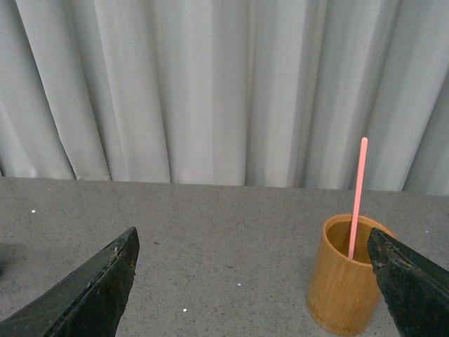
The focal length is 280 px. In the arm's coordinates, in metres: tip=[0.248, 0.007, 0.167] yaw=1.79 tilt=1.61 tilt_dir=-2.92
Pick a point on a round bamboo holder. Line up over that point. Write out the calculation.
Round bamboo holder: pixel (348, 274)
Spot straight below the gripper: below the image
Offset right in the image: about 0.116 m
Offset up in the image: about 0.132 m
Image right, in the arm's axes = (cos(yaw), sin(yaw)) = (cos(1.79), sin(1.79)) = (-0.217, 0.976)
Image up, in the arm's axes = (-sin(yaw), cos(yaw)) = (-0.976, -0.217)
Move = offset right * image right + offset up * image up = 0.116 * (-0.217, 0.976) + 0.132 * (-0.976, -0.217) = (-0.154, 0.085) m
Goal = tip + move = (0.248, 0.007) + (-0.154, 0.085) = (0.094, 0.092) m
Distance to move = sqrt((-0.154)^2 + 0.085^2) = 0.176 m
Already lined up (within 0.02 m)? 0.176 >= 0.02, so no
